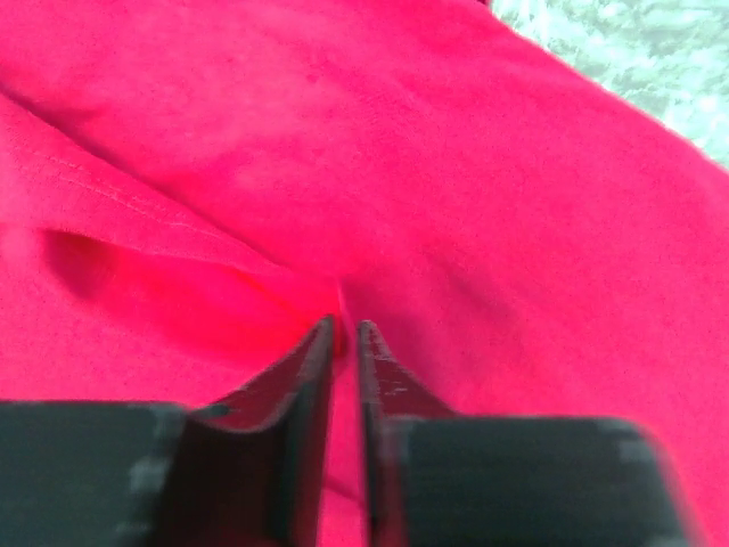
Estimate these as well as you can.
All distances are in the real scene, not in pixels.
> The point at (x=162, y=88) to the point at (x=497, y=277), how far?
~15.8 centimetres
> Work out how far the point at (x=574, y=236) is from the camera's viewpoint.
~20.2 centimetres
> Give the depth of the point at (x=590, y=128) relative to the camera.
~20.1 centimetres
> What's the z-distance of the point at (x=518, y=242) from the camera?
~19.8 centimetres
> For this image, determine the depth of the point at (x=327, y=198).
~18.4 centimetres
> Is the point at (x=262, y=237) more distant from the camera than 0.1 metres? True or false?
true
